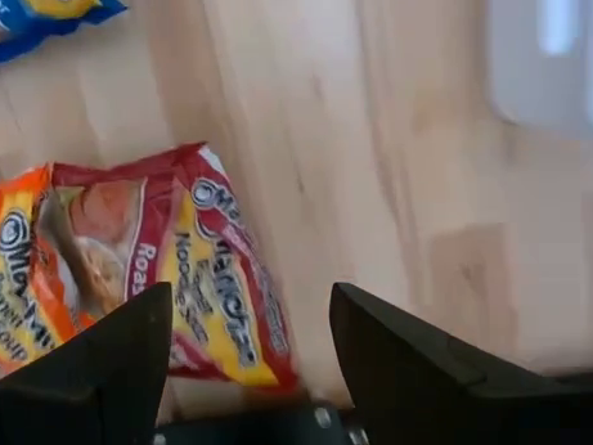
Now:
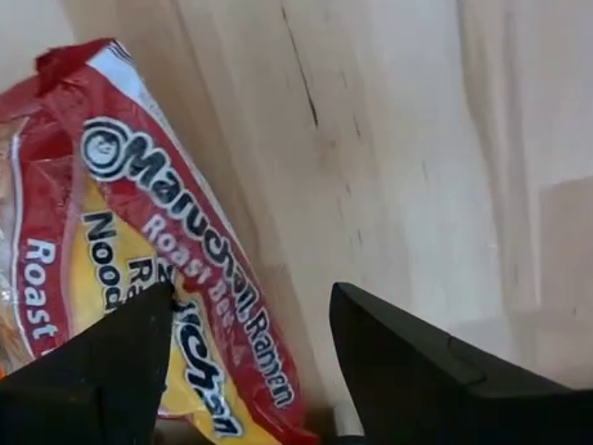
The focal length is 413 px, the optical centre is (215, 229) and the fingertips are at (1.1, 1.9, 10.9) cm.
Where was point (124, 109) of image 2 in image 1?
[213, 175]
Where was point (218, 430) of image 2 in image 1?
[242, 363]
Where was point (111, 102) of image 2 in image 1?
[208, 171]
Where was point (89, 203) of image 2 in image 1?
[178, 226]
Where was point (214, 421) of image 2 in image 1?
[240, 355]
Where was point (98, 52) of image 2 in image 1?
[201, 147]
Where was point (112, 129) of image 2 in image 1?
[207, 183]
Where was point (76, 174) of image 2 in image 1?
[172, 209]
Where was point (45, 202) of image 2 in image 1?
[153, 224]
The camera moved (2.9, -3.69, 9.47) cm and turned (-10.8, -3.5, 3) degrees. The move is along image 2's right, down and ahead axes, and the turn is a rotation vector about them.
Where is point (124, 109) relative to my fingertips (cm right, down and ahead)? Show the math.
In image 1: (213, 175)
Lens distortion: small
Without the rotation = (213, 175) rotated by (10.8, 3.5, -3) degrees = (234, 92)
Disparity in x = 234 - 124 = 110 px
Pixels from centre = 234 - 215 = 19 px
Depth = (focal length * move right - pixels from centre * move ahead) / disparity = (413 * 2.9 - 19 * 9.47) / 110 = (1197.7 - 179.93) / 110 = 1017.77 / 110 = 9.3 cm
Right of the camera = (x - centre x) * depth / focal length = (124 - 215) * 9.3 / 413 = -2.0 cm
Down from the camera = (y - centre y) * depth / focal length = (109 - 229) * 9.3 / 413 = -2.7 cm
Offset = (right, down, depth) - fingertips = (-2.0, -2.7, 9.3) - (1.1, 1.9, 10.9) = (-3.1, -4.6, -1.6) cm
If I closed now, would that point be between the fingertips? no
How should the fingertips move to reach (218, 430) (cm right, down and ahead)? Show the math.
In image 1: (242, 363)
Lens distortion: small
Without the rotation = (242, 363) rotated by (10.8, 3.5, -3) degrees = (271, 279)
Disparity in y = 279 - 430 = -151 px
Pixels from centre = 279 - 229 = 50 px
Depth = (focal length * move down - pixels from centre * move ahead) / disparity = (413 * (-3.69) - 50 * 9.47) / (-151) = (-1523.97 - 473.5) / (-151) = -1997.47 / (-151) = 13.2 cm
Right of the camera = (x - centre x) * depth / focal length = (218 - 215) * 13.2 / 413 = 0.1 cm
Down from the camera = (y - centre y) * depth / focal length = (430 - 229) * 13.2 / 413 = 6.4 cm
Offset = (right, down, depth) - fingertips = (0.1, 6.4, 13.2) - (1.1, 1.9, 10.9) = (-1.0, 4.5, 2.3) cm
If I closed now, would that point be between the fingertips? no
